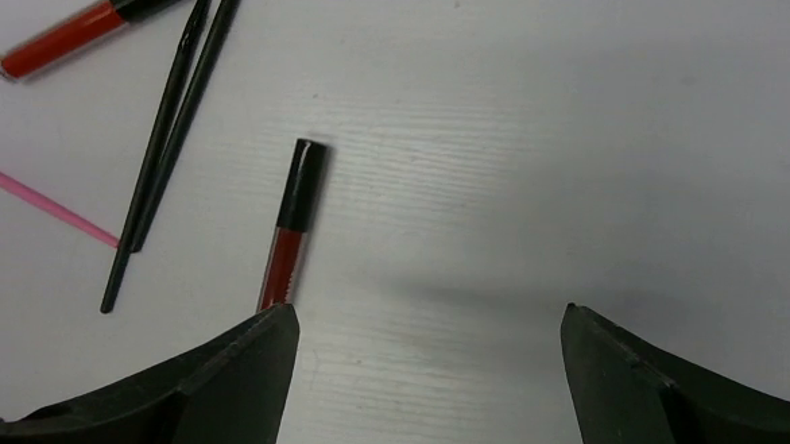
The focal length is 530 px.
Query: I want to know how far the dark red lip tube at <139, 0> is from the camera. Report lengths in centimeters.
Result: about 22.4 centimeters
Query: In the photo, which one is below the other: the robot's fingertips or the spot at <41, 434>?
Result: the spot at <41, 434>
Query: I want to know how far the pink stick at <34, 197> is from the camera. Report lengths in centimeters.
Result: about 24.8 centimeters
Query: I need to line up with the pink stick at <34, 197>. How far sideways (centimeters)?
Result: left by 18.6 centimeters
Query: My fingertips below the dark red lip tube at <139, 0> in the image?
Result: yes
